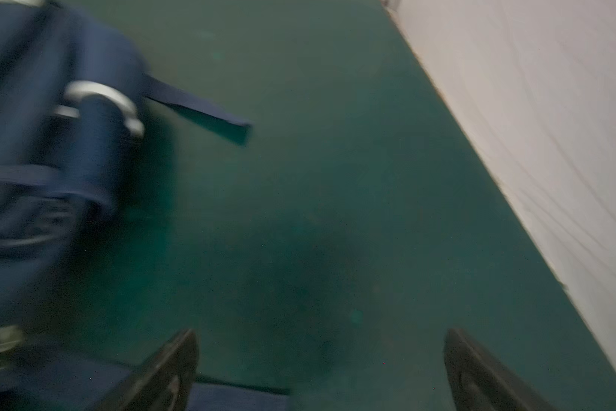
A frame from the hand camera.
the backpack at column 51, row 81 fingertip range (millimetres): 258
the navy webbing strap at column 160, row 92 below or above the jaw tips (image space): above
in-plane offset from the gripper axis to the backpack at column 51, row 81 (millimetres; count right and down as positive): (-198, -80)
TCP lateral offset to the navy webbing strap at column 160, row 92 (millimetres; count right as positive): -160
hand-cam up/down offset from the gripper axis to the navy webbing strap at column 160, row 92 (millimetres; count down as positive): -68
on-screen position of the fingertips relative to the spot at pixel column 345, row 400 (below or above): above
